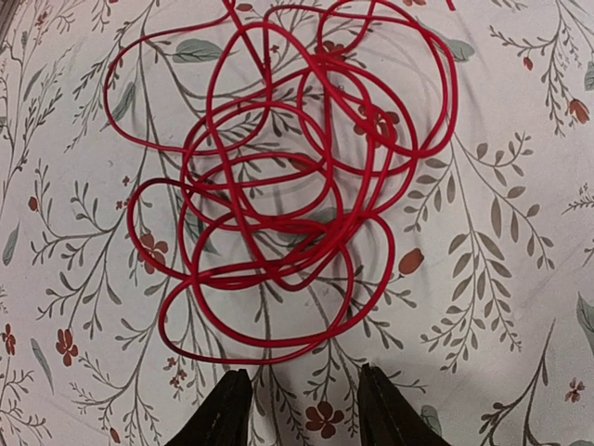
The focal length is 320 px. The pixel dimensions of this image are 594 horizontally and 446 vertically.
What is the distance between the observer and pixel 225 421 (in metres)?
0.072

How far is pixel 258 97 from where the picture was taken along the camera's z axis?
11.0cm

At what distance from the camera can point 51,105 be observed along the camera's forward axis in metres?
0.137

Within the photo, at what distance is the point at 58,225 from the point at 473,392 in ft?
0.626

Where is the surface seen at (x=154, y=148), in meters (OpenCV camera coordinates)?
(-0.058, -0.029, 0.117)

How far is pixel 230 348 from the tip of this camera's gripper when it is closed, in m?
0.028

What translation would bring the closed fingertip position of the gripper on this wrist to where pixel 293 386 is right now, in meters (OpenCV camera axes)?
(-0.003, 0.005, 0.005)

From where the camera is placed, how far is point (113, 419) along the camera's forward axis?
0.354 ft

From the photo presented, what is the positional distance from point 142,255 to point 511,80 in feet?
0.531

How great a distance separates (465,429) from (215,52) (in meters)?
0.179

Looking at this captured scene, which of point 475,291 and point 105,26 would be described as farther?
point 105,26

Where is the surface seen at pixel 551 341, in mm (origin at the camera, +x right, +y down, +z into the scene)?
(93, 44, 85)

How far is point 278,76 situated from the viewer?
11.3cm

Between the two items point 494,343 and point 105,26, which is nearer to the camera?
point 494,343

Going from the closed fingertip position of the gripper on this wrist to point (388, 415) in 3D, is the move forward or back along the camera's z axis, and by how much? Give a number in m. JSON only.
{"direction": "back", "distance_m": 0.027}

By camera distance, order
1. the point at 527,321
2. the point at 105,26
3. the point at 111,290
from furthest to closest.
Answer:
1. the point at 105,26
2. the point at 111,290
3. the point at 527,321

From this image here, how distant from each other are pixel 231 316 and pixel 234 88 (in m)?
0.086

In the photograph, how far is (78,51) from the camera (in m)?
0.139

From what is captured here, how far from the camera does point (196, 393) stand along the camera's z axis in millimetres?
104

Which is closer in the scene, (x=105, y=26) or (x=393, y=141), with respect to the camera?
(x=393, y=141)

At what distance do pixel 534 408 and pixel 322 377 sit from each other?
0.278 ft

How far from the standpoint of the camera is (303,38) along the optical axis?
0.374 feet

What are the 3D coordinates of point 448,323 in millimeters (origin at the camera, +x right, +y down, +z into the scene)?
(50, 34, 93)

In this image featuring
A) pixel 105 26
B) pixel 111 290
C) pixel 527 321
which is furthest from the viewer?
pixel 105 26

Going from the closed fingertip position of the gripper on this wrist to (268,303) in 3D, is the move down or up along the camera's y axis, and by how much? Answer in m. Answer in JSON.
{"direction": "up", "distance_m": 0.025}

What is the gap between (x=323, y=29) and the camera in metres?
0.113
